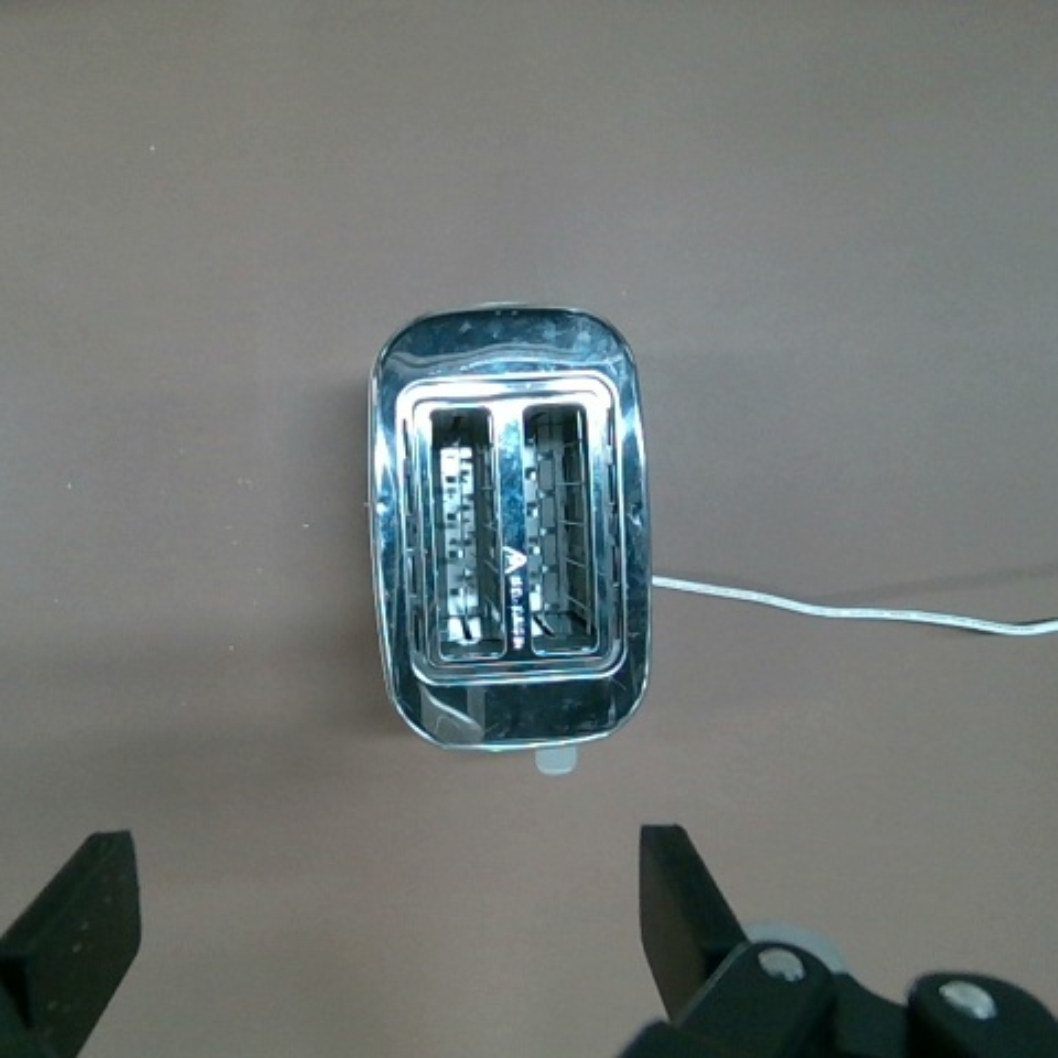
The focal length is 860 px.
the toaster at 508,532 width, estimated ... 155 mm
